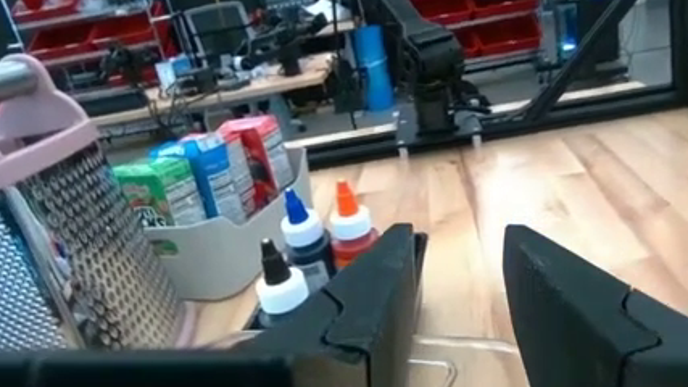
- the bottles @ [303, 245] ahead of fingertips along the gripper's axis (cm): 23.0
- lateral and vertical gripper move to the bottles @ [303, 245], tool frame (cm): left by 8.9, down by 12.7
